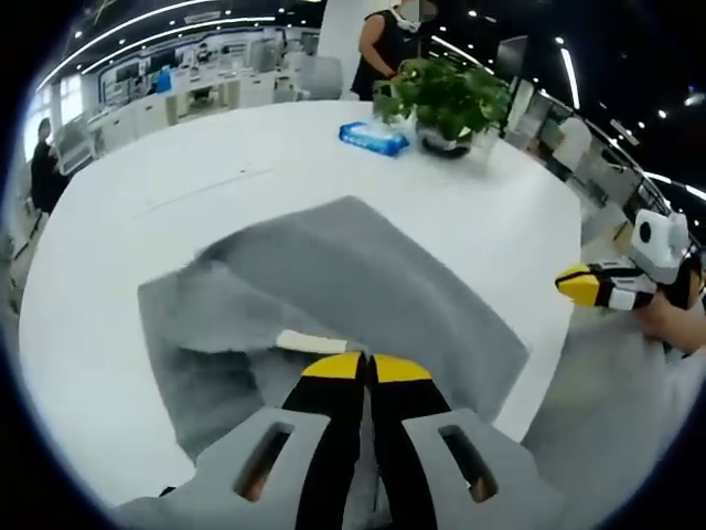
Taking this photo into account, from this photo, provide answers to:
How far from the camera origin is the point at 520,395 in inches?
7.40

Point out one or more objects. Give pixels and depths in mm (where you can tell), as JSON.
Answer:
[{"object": "grey towel", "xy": [364, 276], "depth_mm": 271}, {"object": "white label", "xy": [310, 341]}, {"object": "white table", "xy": [166, 167]}]

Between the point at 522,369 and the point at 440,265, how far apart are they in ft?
0.597

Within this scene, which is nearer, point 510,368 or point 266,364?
point 266,364

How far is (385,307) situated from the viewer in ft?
0.812

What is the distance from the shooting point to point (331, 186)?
39.4 cm

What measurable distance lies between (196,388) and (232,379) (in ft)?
0.126

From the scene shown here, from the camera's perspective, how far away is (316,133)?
22.65 inches

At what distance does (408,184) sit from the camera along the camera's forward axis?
450 millimetres

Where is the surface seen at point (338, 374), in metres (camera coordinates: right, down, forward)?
(-0.010, 0.049, 0.088)

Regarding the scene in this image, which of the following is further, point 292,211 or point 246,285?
point 292,211

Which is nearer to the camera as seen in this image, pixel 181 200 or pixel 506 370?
pixel 506 370

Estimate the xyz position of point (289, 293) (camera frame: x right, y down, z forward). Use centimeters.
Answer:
(-7.5, 3.9, 23.7)

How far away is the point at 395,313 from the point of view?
0.803ft

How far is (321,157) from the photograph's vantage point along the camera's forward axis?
18.47 inches

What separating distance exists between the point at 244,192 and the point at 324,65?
2.413m

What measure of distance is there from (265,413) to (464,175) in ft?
2.167

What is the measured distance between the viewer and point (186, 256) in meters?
0.237
